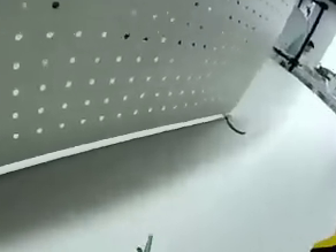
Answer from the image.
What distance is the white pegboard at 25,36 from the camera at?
15.4 cm.
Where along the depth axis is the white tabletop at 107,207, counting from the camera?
24.4 cm.
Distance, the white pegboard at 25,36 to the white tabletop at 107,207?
18.7 cm.
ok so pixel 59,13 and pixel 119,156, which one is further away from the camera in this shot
Pixel 119,156.
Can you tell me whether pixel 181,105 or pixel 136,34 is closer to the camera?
Pixel 136,34.
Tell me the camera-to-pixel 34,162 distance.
24.6 cm.
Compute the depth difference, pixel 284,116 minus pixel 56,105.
53.0 cm.
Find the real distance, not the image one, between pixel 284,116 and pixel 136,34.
67.0 cm.
